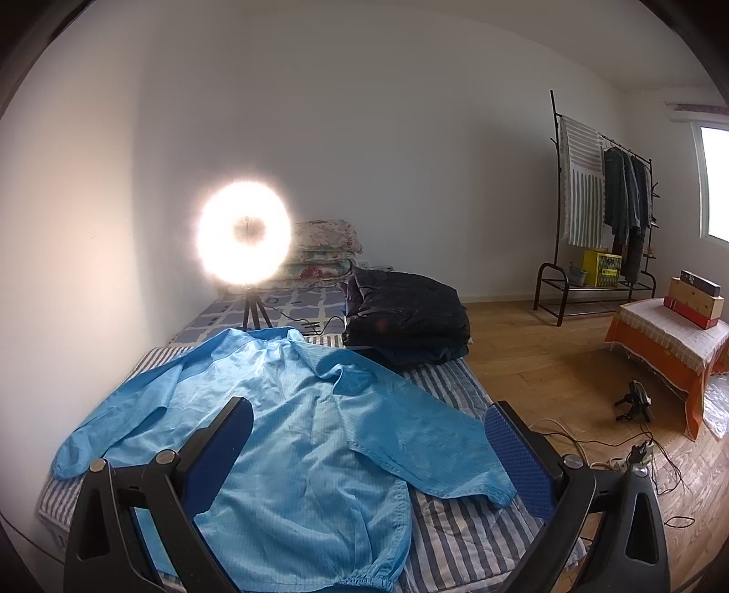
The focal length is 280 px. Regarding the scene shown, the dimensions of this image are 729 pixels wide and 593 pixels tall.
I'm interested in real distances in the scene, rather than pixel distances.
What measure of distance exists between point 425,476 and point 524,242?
208.7 cm

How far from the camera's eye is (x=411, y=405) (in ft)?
1.653

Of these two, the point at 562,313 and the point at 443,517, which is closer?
the point at 443,517

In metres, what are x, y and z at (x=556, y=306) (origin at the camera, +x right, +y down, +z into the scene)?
(1.483, -0.022, 1.893)

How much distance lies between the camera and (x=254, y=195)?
0.782m

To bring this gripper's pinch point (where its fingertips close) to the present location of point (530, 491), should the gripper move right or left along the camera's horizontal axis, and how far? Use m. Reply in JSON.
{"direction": "right", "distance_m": 0.053}

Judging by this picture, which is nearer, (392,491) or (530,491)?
(530,491)

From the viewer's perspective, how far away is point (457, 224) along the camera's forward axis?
73.10 inches

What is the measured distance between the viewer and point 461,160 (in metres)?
1.655

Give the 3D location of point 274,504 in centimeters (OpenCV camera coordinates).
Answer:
(-13.5, 27.6, 31.3)

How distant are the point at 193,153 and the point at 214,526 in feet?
4.940

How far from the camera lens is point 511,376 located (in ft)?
3.816

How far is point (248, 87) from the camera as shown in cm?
131.0

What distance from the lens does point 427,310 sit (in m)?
0.635

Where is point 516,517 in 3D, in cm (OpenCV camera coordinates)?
(20.9, 29.5, 27.8)

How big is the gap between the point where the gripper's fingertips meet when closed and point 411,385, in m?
0.444

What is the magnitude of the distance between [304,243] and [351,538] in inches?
52.74

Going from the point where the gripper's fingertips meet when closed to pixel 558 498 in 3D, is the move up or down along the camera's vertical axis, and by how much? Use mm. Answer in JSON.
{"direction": "down", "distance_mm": 19}

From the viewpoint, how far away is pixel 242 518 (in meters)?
0.284

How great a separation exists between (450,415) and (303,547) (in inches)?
13.19

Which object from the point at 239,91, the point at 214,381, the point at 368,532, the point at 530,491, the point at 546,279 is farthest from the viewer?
the point at 546,279

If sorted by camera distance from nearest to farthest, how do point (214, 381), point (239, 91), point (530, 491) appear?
point (530, 491), point (214, 381), point (239, 91)

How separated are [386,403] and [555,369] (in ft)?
3.640

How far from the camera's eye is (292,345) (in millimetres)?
705

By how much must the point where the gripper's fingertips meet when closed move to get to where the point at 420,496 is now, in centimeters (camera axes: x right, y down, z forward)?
(7.2, 23.1, 20.8)

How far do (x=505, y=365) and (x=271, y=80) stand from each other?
86.37 inches

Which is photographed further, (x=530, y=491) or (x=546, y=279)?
(x=546, y=279)
